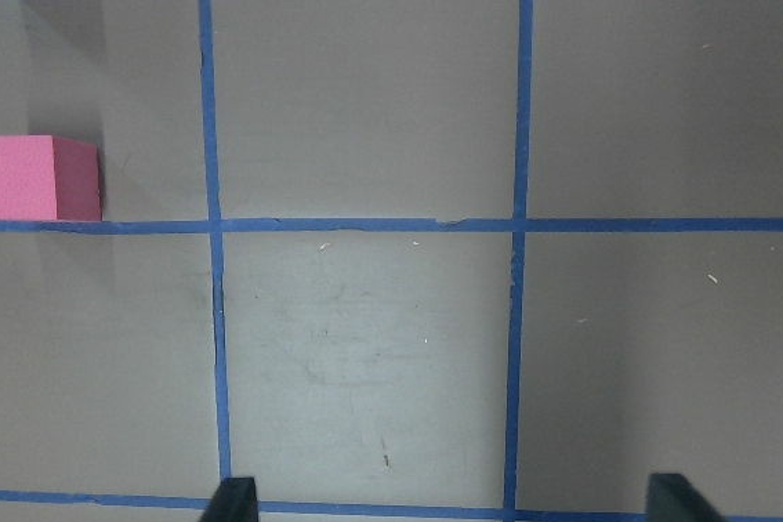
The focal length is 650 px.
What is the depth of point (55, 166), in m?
0.462
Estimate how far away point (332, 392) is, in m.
0.533
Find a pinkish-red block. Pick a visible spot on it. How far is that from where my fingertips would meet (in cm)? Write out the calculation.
Where the fingertips would meet: pixel (451, 485), depth ≈ 15.9 cm
Pinkish-red block: pixel (32, 178), depth ≈ 46.2 cm
Ahead = object depth − fingertip depth = 46.2 − 15.9 = 30.3 cm
Right of the fingertips ≈ -27.9 cm
Down from the fingertips ≈ -14.6 cm
Total distance = √(ahead² + right² + down²) = √(30.3² + (-27.9)² + (-14.6)²) = 43.7 cm
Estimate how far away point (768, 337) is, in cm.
49.8
